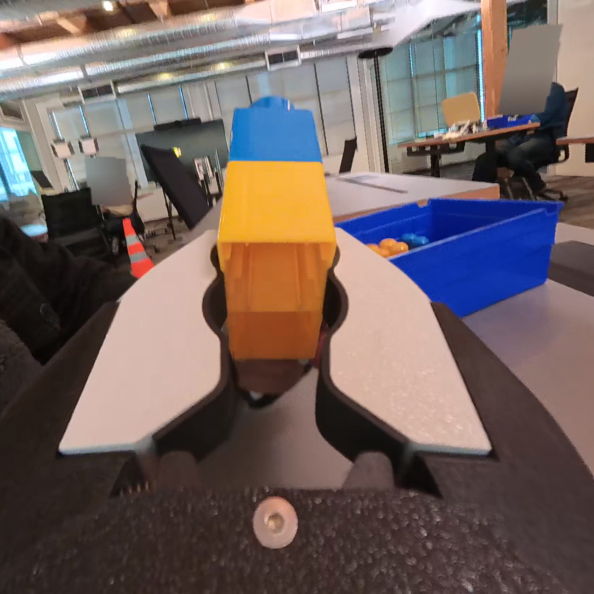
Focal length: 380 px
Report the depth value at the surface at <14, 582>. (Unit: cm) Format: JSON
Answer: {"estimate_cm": 4.6}
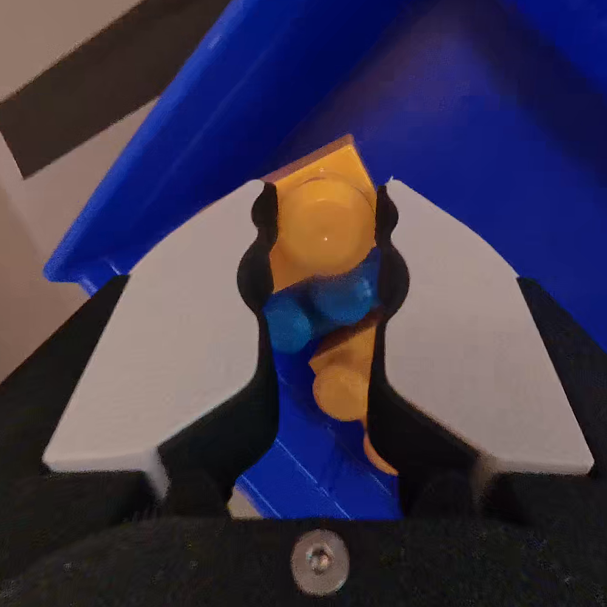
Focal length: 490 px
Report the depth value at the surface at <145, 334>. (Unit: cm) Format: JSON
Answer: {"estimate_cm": 8.3}
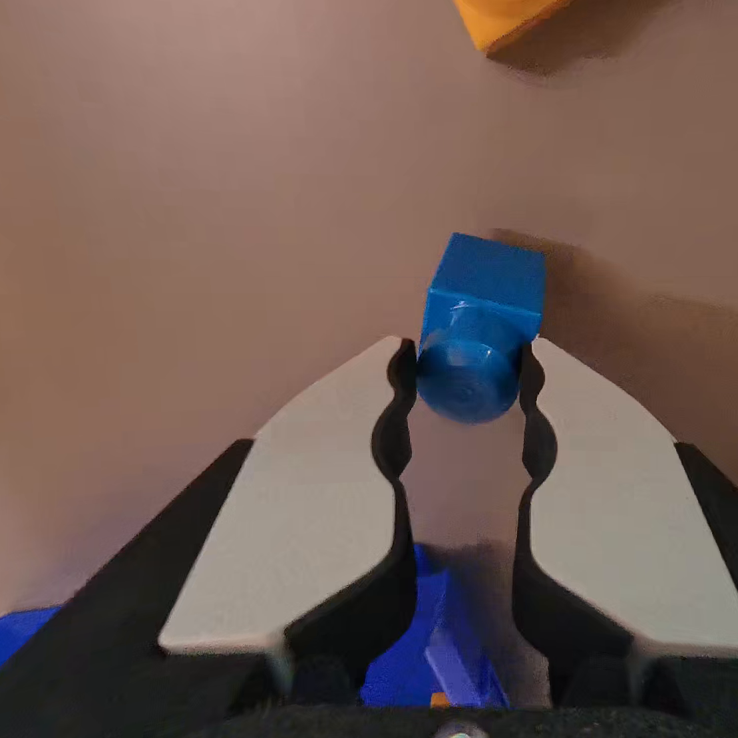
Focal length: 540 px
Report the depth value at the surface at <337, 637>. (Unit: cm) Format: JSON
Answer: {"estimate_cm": 6.8}
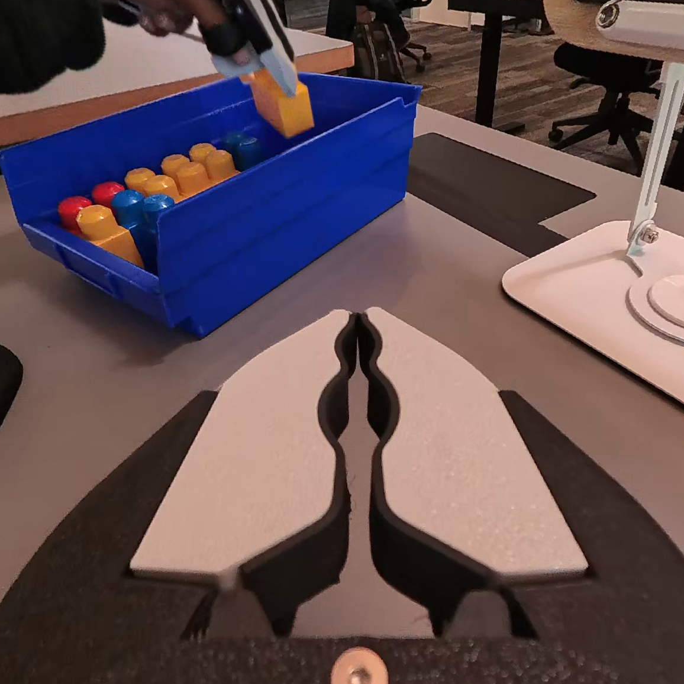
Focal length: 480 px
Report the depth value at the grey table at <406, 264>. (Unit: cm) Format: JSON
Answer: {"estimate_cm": 39.6}
